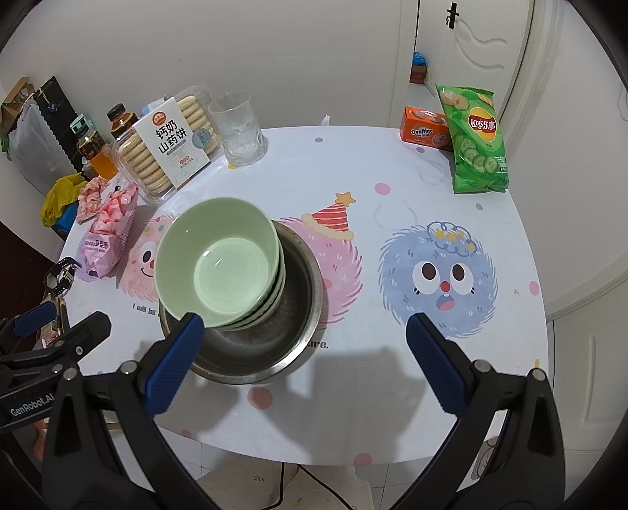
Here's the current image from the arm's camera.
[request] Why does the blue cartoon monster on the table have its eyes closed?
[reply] Its eyes are actually wide open.
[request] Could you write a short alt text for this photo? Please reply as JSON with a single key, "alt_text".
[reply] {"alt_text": "Robot grippers reach over a white table decorated with cartoon monsters, holding stacked bowls, snacks and a clear glass."}
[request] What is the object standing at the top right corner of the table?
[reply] It is a green bag of Lay's chips.
[request] Estimate how far from the lens the green chip bag at 477,141 is. Answer in mm.
[reply] 281 mm
